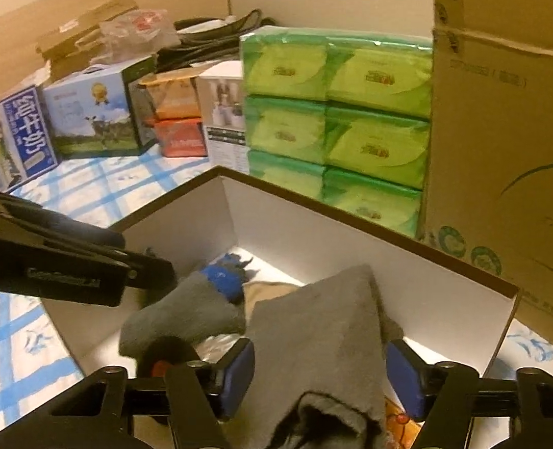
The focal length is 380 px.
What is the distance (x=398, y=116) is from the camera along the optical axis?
0.395 m

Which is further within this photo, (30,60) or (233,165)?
(30,60)

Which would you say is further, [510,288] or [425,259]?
[425,259]

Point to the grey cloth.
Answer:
(321, 341)

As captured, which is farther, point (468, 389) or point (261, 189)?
point (261, 189)

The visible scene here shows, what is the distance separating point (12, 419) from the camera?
0.302 m

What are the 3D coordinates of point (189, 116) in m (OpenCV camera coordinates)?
(-0.172, -0.211, 0.714)

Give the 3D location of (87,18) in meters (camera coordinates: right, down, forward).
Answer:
(-0.762, -0.817, 1.211)

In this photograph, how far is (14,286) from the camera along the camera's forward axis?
0.380 ft

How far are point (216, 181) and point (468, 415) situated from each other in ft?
1.319

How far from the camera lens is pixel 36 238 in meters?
0.135

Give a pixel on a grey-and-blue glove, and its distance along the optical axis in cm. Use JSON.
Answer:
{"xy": [204, 305], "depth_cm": 37.0}

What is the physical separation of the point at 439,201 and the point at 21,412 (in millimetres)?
520

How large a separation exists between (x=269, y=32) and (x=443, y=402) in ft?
1.635

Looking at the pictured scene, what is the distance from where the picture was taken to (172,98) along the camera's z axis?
696 millimetres

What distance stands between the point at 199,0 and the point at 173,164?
126.1cm

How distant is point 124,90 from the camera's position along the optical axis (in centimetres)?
73.4

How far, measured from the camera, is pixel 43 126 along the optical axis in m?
0.801

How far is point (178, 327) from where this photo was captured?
35.3 cm
